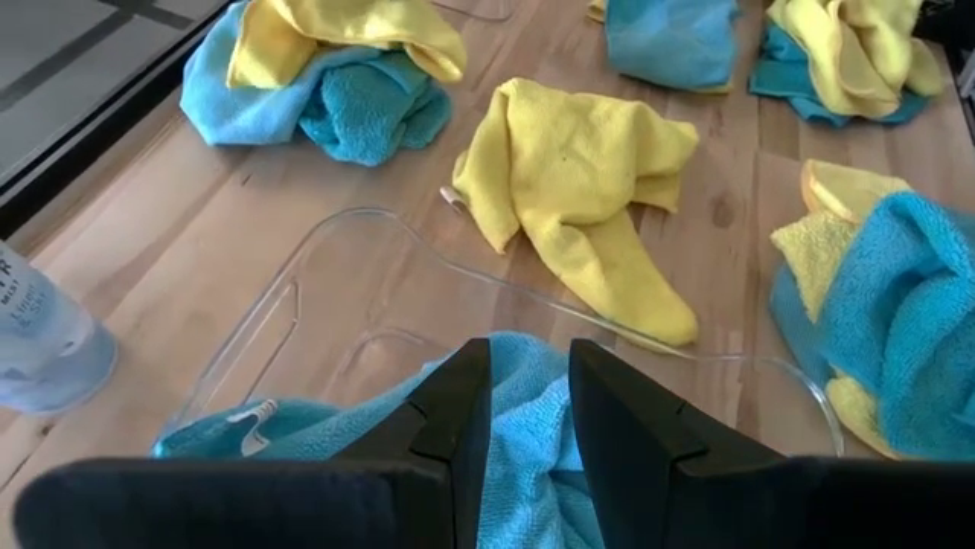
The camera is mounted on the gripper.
[INFO] the light blue towel seen at <537, 504> lateral position vs fingertips: right: 11 mm
[INFO] the limp blue towel seen at <377, 112> left-right relation to gripper: left
[INFO] the yellow towel seen at <573, 154> separation from fingertips: 300 mm
[INFO] forward TCP travel left to the light blue towel seen at <537, 504>: 87 mm
[INFO] wrist cam up-down from the gripper axis to the light blue towel seen at <537, 504>: down: 125 mm
[INFO] gripper advance to level with the limp blue towel seen at <377, 112>: 286 mm
